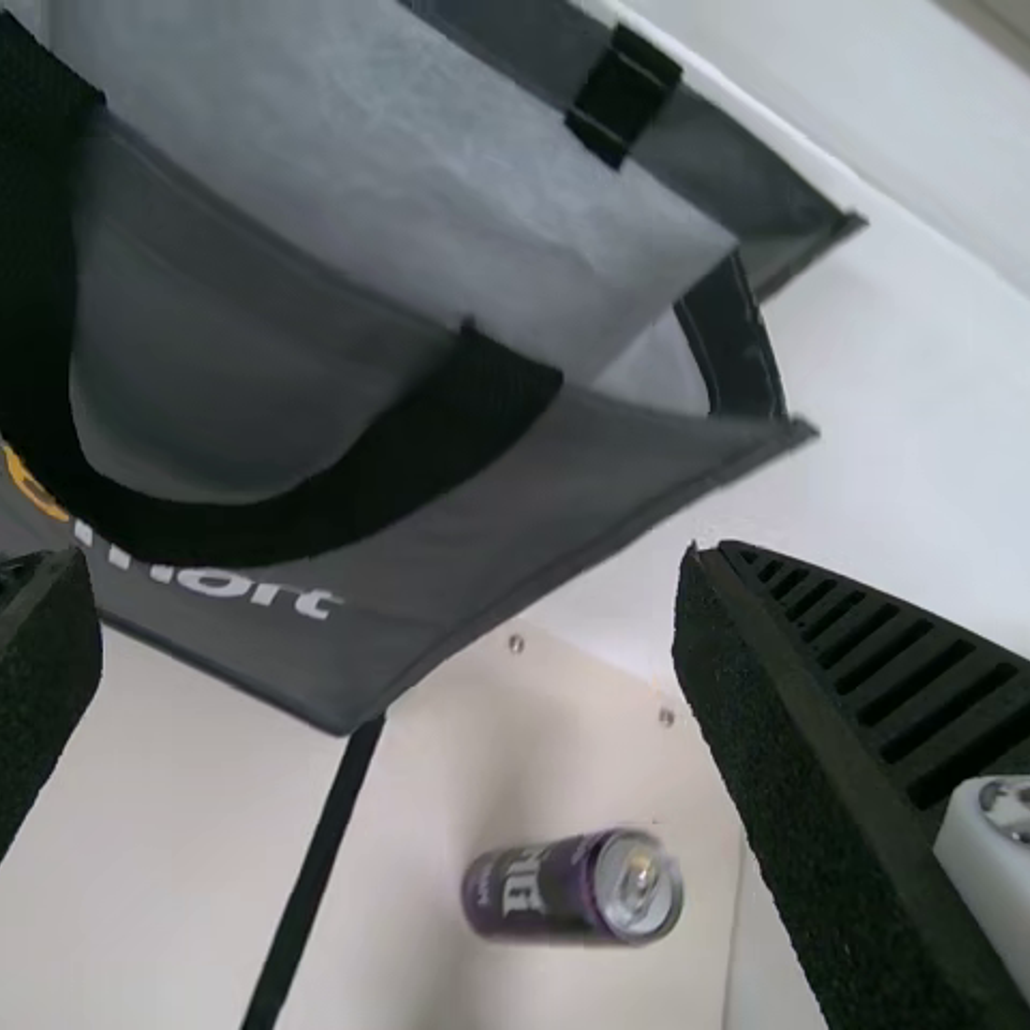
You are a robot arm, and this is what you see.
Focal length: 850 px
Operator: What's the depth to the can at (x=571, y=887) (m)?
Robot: Approx. 0.431 metres.
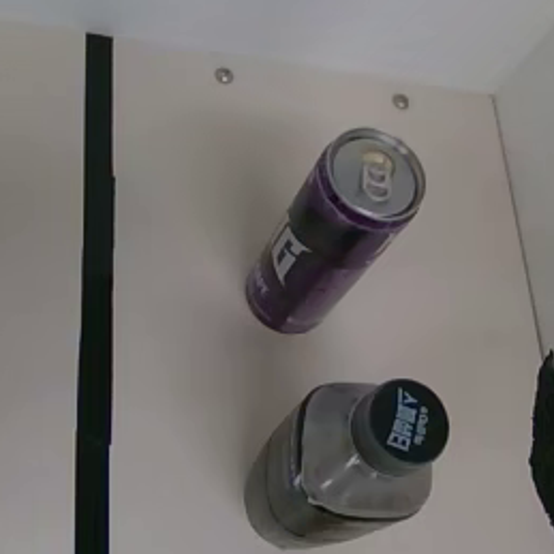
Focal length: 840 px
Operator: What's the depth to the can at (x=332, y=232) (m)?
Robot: Approx. 0.432 metres.
